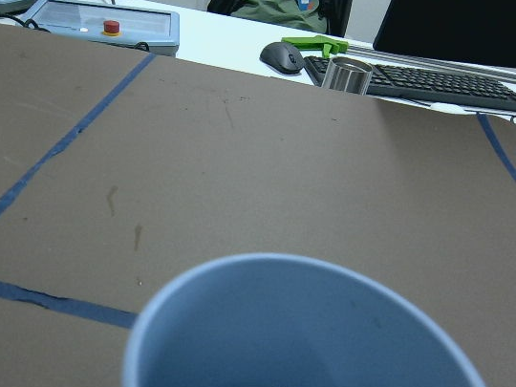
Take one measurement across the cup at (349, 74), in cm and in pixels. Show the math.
Physical size ≈ 5.4 cm
Edges: (327, 70), (370, 79)
Size in the image = √((370 - 327)² + (79 - 70)²) = 44 px
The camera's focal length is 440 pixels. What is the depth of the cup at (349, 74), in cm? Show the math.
Depth = focal length · physical size / size in the image = 440 · 5.4 / 44 = 54.0 cm
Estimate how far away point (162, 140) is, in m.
0.382
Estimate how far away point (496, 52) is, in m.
0.588
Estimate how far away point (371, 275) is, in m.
0.282
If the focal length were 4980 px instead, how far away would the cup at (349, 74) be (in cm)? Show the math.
Depth = focal length · physical size / size in the image = 4980 · 5.4 / 44 = 611.2 cm
